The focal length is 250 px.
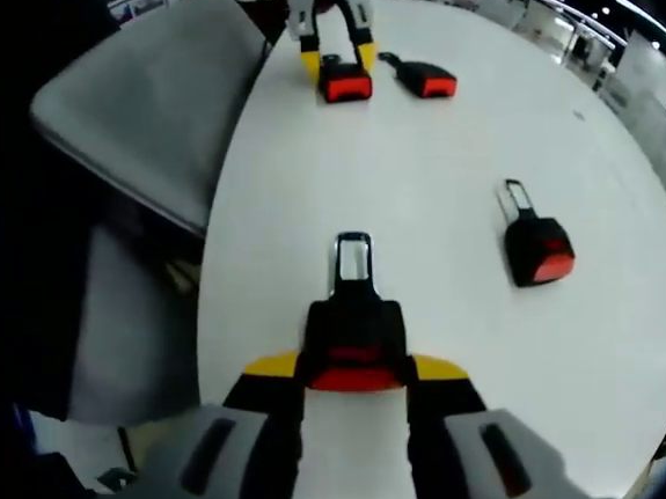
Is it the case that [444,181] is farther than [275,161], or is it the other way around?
[275,161]

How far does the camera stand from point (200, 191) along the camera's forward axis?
18.5 cm

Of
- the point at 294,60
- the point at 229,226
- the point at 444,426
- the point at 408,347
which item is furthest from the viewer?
the point at 294,60

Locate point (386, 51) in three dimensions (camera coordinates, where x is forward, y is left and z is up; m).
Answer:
(0.302, -0.083, 0.331)

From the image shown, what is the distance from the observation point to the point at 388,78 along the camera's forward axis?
250mm

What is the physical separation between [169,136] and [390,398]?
0.247 metres

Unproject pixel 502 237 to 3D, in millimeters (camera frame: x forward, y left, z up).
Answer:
(147, -122, 9)

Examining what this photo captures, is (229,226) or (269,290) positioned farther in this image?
(229,226)

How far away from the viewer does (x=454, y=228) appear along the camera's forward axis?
15.3 cm

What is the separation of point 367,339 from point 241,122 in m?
0.242

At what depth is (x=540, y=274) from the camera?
0.115m

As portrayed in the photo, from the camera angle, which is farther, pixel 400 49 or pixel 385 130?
pixel 400 49

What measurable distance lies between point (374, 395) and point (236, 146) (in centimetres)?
22.9

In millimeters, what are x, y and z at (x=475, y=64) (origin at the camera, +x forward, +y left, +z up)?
(293, -254, 343)

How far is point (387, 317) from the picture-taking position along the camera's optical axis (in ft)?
0.387

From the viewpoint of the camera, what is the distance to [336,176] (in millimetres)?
178

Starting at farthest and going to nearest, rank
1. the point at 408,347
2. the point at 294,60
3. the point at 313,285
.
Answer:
the point at 294,60 > the point at 313,285 > the point at 408,347

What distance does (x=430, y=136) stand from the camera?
195 mm

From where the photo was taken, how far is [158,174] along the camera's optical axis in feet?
0.469

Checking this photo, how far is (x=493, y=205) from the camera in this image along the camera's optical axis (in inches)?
6.27

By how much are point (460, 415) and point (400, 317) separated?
0.223 feet

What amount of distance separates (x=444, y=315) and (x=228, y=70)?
1.242 feet

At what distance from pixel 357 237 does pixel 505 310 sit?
0.109 m
